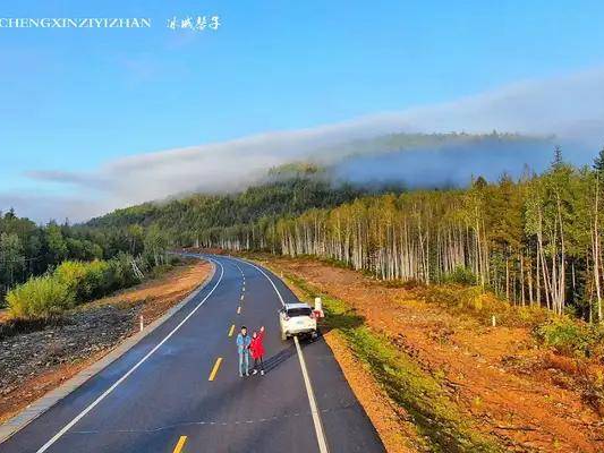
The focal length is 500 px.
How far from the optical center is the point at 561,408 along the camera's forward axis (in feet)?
49.7

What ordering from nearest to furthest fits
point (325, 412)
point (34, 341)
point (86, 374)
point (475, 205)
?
1. point (325, 412)
2. point (86, 374)
3. point (34, 341)
4. point (475, 205)

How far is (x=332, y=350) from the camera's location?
69.1 feet

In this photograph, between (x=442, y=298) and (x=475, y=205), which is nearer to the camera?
(x=442, y=298)

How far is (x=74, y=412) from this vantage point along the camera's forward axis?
1412 centimetres

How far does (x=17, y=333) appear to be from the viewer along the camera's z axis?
37.3m

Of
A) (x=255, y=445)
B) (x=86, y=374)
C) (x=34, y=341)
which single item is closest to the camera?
(x=255, y=445)

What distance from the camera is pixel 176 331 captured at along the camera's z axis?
89.7 ft

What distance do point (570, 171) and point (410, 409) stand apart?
37.1 metres

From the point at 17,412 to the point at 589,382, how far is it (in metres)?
19.1

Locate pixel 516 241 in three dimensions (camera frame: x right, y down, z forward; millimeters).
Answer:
(22334, 1605, 51908)

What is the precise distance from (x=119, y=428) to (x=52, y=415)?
2.75 metres

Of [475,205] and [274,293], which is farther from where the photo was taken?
[475,205]

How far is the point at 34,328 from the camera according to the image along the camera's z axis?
38668mm

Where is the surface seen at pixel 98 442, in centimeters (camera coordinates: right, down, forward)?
(-475, 503, 1173)

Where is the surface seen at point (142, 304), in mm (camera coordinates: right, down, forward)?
(-15304, 7451, 48197)

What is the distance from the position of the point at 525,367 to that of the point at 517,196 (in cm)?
3574

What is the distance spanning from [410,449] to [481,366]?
1084 centimetres

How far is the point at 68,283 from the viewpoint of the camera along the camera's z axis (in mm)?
55611

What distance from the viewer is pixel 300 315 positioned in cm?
2347

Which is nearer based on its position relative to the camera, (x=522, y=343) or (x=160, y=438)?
(x=160, y=438)

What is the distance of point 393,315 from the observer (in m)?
33.4

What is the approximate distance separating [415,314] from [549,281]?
2808cm
